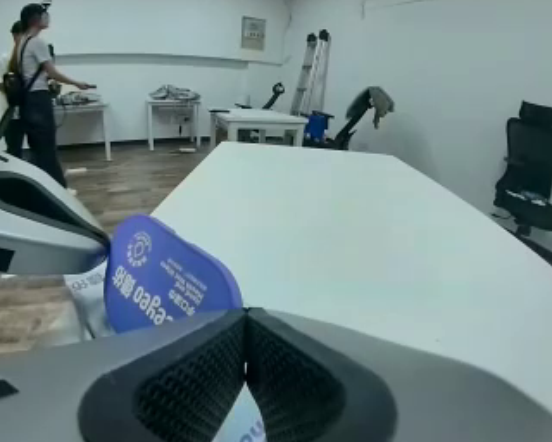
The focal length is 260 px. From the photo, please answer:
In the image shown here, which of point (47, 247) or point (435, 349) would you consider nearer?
point (47, 247)

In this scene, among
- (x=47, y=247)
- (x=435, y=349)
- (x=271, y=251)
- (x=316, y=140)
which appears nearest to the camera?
(x=47, y=247)

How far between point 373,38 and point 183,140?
3.31 m

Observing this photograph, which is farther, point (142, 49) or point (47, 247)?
point (142, 49)

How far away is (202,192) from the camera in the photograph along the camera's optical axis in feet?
1.47

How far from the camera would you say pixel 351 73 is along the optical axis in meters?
3.17

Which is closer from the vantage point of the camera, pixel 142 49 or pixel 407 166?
pixel 407 166

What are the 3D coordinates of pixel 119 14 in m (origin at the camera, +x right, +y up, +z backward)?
(-2.232, 2.925, -2.587)

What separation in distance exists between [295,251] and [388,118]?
10.287 ft

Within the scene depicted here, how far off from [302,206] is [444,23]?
2.99 meters

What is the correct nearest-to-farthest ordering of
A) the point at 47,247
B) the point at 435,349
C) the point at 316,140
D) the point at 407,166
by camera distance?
1. the point at 47,247
2. the point at 435,349
3. the point at 407,166
4. the point at 316,140

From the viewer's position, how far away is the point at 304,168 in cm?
66.2

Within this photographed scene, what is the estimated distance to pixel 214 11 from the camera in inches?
127.14

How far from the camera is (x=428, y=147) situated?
255.2cm

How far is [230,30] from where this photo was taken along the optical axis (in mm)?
3506

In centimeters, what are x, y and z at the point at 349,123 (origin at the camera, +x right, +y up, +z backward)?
(80.0, 101.7, -259.7)

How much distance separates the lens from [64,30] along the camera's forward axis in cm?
229.2

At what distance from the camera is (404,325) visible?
9.66 inches

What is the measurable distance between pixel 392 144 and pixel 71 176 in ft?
12.35

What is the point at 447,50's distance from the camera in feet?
6.70

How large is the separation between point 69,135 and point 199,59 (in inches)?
93.92

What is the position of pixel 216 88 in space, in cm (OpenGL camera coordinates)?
(-98.7, 221.2, -390.0)

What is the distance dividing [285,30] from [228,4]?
3.905 ft
